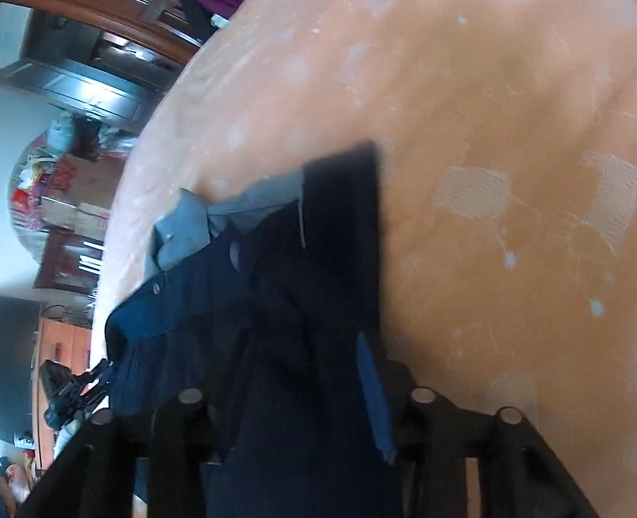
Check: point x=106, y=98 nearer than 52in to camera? no
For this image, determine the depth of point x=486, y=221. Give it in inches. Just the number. 4.2
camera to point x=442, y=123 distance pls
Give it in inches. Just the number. 5.1
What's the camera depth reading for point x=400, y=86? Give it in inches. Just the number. 6.1
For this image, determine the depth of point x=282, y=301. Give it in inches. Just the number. 6.6
